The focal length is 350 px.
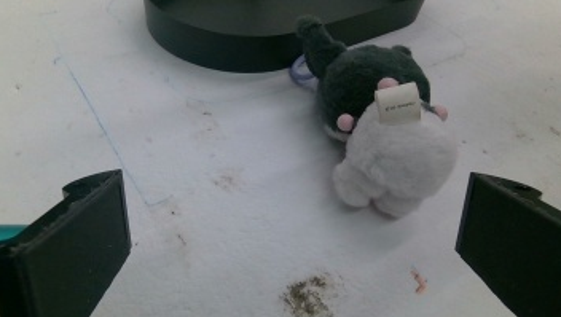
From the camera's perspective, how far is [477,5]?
41.9cm

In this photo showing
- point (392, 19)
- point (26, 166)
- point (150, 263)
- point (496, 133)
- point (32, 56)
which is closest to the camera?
point (150, 263)

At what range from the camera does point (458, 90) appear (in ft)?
0.948

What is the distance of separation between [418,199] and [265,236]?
0.077 metres

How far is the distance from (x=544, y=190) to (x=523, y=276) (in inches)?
7.56

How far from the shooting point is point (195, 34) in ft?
0.776

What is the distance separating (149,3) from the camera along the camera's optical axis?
24.7 cm

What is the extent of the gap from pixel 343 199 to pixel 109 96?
0.161 metres

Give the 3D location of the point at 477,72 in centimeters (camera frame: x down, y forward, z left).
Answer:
(-7.5, 31.2, -17.1)

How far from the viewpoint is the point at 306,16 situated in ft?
0.740

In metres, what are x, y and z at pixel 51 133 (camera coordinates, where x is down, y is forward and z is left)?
(-0.015, 0.191, 0.132)

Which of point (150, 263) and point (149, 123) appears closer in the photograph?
point (150, 263)

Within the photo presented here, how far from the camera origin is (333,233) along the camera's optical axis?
7.05 inches

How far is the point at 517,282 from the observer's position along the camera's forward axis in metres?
0.074

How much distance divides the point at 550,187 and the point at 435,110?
111 millimetres

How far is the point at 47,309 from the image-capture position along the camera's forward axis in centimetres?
5.8

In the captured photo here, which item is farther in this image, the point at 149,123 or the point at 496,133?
the point at 496,133

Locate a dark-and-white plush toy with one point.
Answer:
[386, 126]

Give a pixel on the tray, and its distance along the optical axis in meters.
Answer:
[279,23], 0.314 meters
